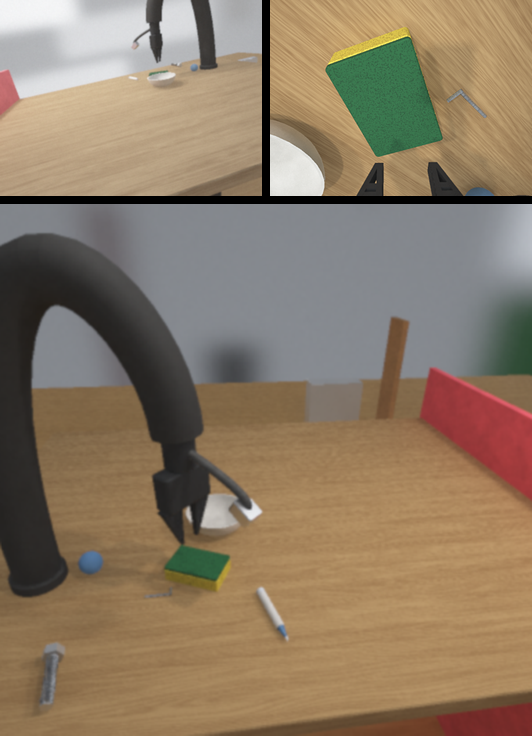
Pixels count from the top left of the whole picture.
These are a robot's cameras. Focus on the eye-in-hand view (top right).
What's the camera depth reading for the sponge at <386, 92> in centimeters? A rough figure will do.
16 centimeters
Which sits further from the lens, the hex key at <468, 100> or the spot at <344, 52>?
the hex key at <468, 100>
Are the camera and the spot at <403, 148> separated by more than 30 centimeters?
nope
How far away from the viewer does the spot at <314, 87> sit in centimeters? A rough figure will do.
19 centimeters
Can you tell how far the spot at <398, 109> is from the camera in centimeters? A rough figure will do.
17 centimeters
